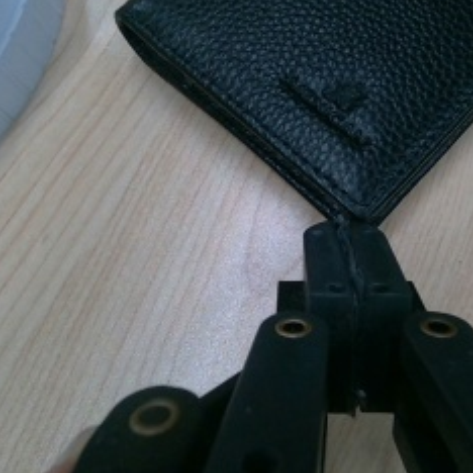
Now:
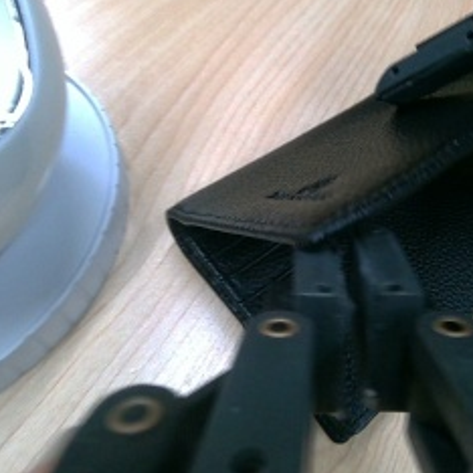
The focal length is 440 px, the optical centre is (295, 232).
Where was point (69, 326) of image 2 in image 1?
[7, 119]
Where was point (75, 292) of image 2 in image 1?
[1, 74]
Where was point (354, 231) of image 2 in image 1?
moved
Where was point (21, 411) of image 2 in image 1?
out of view
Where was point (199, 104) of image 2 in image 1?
out of view
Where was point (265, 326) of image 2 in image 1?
on the gripper
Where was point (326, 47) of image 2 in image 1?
out of view
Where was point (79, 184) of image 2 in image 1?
out of view
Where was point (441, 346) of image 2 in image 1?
on the gripper
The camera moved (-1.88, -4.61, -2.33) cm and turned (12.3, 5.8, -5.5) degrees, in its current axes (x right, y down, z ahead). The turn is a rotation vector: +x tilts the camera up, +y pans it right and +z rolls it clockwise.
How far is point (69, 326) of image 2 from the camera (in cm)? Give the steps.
In image 1: (7, 119)
Lens distortion: small
Without the rotation = (7, 119) rotated by (-12.3, -5.8, 5.5) degrees = (-40, 181)
Parallax in y = 181 − 326 = -145 px
Pixels from centre = 181 − 232 = -51 px
Depth = (focal length × move down − pixels from centre × move ahead) / parallax = (440 × (-4.61) − (-51) × (-2.33)) / (-145) = (-2028.4 − 118.83) / (-145) = -2147.23 / (-145) = 14.8 cm
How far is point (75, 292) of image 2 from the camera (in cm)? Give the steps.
In image 1: (1, 74)
Lens distortion: small
Without the rotation = (1, 74) rotated by (-12.3, -5.8, 5.5) degrees = (-35, 138)
Parallax in y = 138 − 292 = -154 px
Pixels from centre = 138 − 232 = -94 px
Depth = (focal length × move down − pixels from centre × move ahead) / parallax = (440 × (-4.61) − (-94) × (-2.33)) / (-154) = (-2028.4 − 219.02) / (-154) = -2247.42 / (-154) = 14.6 cm
